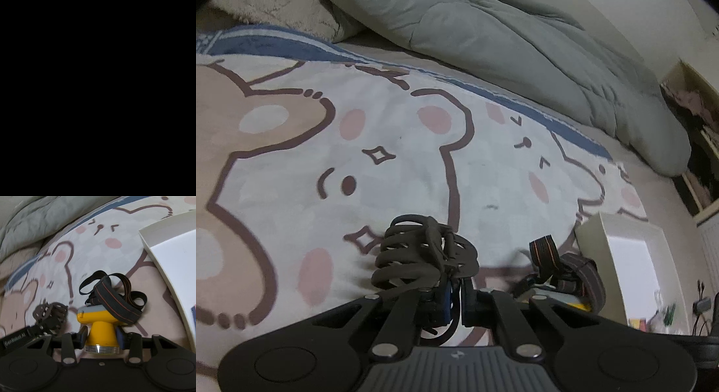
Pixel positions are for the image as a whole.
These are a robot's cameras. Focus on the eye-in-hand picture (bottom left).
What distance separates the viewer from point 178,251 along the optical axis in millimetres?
153

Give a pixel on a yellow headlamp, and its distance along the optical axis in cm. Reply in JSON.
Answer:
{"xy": [100, 328], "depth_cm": 11.2}

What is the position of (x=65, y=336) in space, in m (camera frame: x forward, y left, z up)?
(0.087, 0.027, -0.035)

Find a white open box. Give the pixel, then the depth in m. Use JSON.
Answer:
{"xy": [180, 259], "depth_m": 0.148}

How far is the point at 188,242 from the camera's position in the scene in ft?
0.473

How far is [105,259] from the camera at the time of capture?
0.235 metres

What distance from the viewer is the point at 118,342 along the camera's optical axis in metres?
0.103

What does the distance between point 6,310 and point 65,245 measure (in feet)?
1.429

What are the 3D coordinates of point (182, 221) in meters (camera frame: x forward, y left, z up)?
(0.134, -0.158, 0.142)

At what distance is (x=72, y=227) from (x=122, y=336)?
0.394 metres

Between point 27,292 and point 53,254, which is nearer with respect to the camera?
point 53,254

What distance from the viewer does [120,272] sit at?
205 millimetres

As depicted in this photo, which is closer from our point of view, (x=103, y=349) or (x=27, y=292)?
(x=103, y=349)

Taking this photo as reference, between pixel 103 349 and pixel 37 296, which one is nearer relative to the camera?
pixel 103 349

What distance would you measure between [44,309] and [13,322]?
313 millimetres

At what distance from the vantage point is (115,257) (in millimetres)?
225

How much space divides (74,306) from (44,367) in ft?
0.630

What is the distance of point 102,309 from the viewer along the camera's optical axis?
118 mm

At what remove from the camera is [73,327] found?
21.5 centimetres
